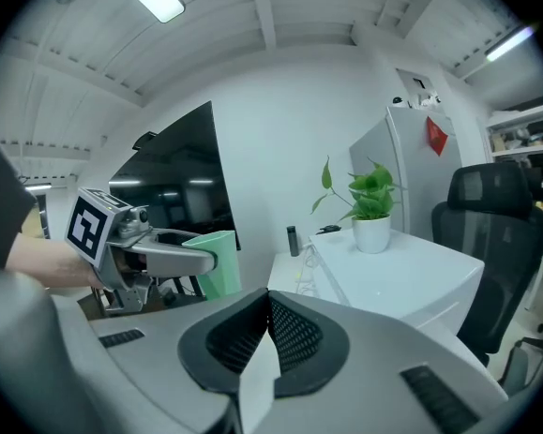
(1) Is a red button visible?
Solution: no
(2) Give me the range from the camera to the cup at (226, 275). In mm, please. Roughly is fine. Don't use digits. Answer 'NOT_FOUND' if you can't see it.
Solution: one hundred seventy-three millimetres
